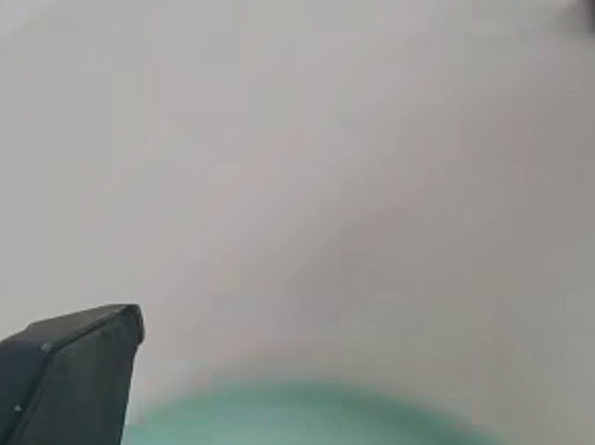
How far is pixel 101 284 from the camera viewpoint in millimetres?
293

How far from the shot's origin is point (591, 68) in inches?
11.52

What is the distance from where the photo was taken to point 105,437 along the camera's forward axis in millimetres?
90

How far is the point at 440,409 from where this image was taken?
22.5cm

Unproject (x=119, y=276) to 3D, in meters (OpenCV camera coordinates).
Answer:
(-0.064, 0.020, 0.293)

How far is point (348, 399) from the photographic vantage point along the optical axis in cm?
23.6

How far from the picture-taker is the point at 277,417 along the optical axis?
0.783 ft

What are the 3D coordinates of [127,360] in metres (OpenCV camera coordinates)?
(-0.021, 0.017, 0.100)

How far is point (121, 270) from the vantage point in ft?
0.968

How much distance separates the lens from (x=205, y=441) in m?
0.239

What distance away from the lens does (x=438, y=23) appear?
0.329 metres
